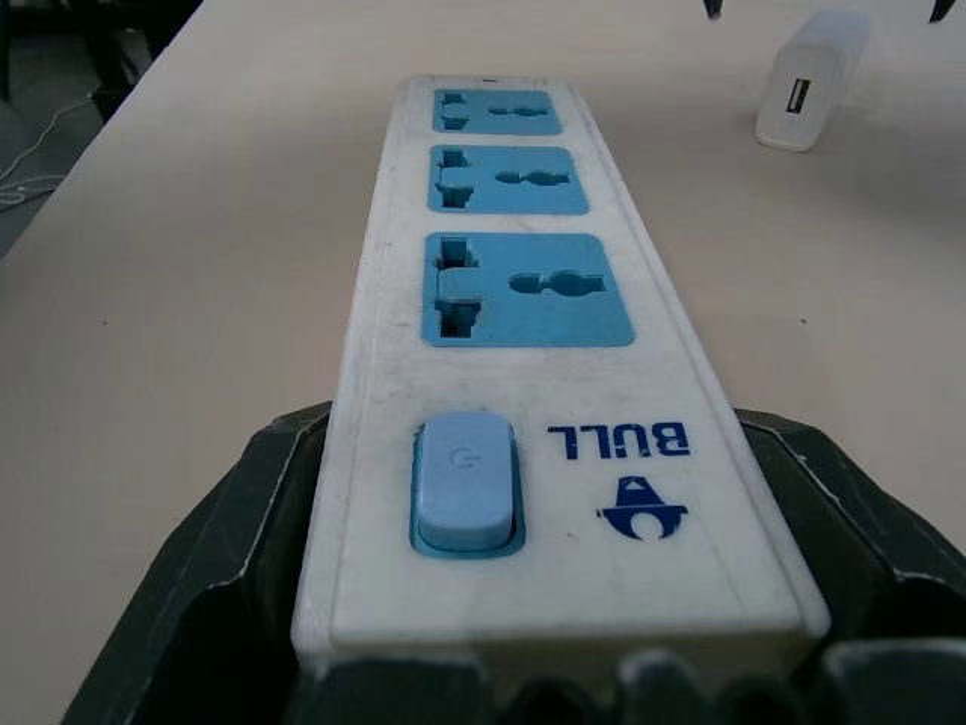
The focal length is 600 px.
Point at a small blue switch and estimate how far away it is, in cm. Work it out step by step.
Pixel: (464, 467)
Edges: (464, 413), (464, 553)
Span in the image = 553 - 413 = 140 px
Real span: about 1.6 cm
Depth = focal length * real span / span in the image = 600 * 1.6 / 140 = 6.9 cm
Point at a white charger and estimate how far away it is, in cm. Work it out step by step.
Pixel: (817, 64)
Edges: (775, 63), (844, 92)
Span in the image = sqrt((844 - 775)^2 + (92 - 63)^2) = 75 px
Real span: about 2.8 cm
Depth = focal length * real span / span in the image = 600 * 2.8 / 75 = 22.4 cm
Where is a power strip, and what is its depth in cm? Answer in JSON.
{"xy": [545, 502], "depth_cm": 6.5}
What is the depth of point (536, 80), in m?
0.162
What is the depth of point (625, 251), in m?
0.101
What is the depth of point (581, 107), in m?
0.149
